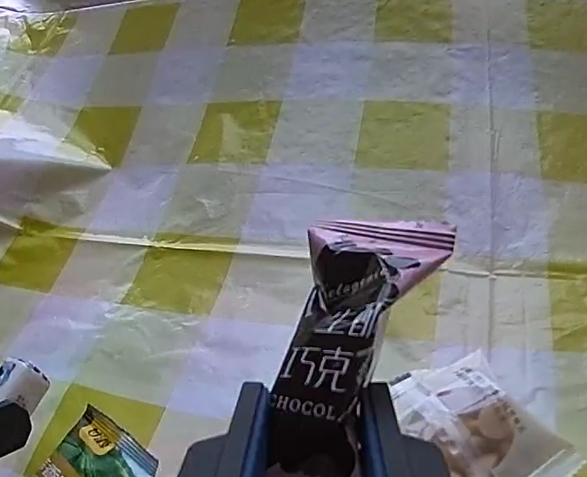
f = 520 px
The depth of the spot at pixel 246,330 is 251 millimetres.
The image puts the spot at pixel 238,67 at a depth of 374 millimetres.
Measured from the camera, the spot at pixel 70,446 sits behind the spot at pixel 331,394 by 89 millimetres.
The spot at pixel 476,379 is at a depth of 191 millimetres.
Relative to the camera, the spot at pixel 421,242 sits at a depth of 126 millimetres.
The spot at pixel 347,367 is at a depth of 110 millimetres.
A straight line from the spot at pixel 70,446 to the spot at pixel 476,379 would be 172 millimetres long.
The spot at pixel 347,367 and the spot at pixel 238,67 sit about 311 millimetres from each other.
